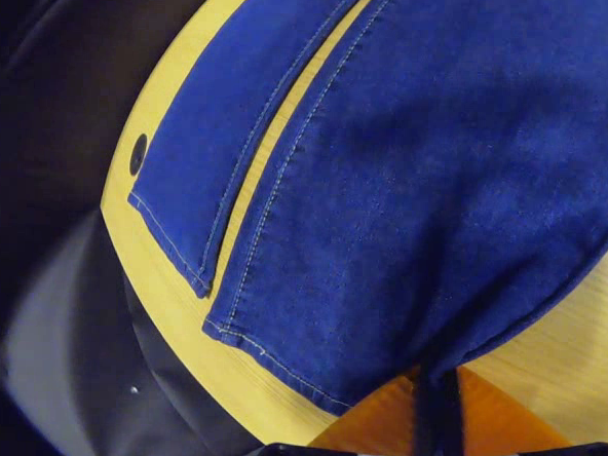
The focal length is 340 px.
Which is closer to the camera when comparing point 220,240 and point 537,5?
point 537,5

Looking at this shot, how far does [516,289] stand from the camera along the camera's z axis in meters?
0.115

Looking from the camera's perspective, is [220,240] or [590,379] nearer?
[590,379]

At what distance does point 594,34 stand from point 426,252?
0.156 m

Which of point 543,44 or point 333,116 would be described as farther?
point 333,116

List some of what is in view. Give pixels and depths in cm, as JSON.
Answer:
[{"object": "jeans", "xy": [455, 126], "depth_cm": 13.7}]

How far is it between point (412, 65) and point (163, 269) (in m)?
0.283

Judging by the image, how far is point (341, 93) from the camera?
0.184m

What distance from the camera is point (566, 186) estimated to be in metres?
0.101

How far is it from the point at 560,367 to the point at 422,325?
69 mm

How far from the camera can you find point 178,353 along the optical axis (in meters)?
0.288

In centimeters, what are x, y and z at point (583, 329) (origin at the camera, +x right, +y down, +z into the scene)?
(10.4, 4.8, 8.8)

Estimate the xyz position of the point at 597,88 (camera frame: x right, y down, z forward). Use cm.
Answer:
(12.0, -7.4, 8.9)

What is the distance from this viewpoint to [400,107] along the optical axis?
6.18 inches

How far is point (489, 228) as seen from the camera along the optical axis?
12.3cm

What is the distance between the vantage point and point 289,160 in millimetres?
208

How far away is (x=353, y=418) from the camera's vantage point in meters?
0.103

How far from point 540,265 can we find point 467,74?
11.3cm
